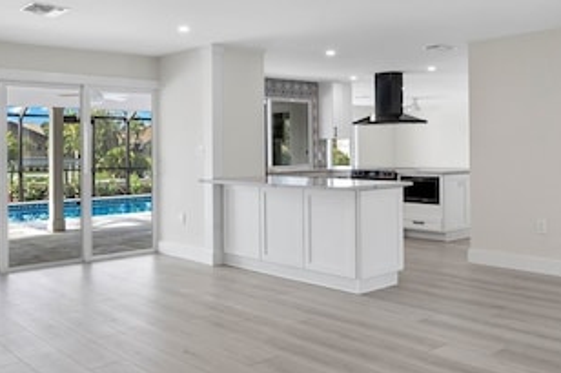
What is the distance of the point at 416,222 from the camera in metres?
8.44

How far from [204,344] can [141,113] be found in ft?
13.5

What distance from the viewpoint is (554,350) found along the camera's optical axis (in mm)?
3763

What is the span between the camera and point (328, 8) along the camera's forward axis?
4882 millimetres

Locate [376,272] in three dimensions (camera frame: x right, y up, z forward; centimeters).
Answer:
(84, -75, 531)

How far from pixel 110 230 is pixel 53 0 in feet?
15.1

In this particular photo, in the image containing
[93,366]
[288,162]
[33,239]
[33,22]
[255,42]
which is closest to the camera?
[93,366]

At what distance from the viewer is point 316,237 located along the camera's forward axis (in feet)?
18.1

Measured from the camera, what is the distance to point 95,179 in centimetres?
690

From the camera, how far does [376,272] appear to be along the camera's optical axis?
17.4 feet

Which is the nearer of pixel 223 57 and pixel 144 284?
pixel 144 284

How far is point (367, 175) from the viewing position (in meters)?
8.58

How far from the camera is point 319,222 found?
17.9ft

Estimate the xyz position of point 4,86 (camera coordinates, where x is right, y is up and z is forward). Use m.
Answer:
(-2.89, 1.05, 5.96)

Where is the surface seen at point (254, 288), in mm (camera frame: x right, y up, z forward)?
(-249, -920, 5417)

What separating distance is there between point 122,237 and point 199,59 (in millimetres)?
2858

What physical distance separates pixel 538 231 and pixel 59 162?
19.7ft

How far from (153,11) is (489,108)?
374 cm

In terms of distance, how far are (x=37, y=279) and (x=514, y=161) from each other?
4991 millimetres

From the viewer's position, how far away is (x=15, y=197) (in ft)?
24.1

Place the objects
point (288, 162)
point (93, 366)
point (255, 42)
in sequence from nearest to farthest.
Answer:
point (93, 366) → point (255, 42) → point (288, 162)

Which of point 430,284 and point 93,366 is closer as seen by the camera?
point 93,366

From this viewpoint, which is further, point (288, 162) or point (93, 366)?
point (288, 162)
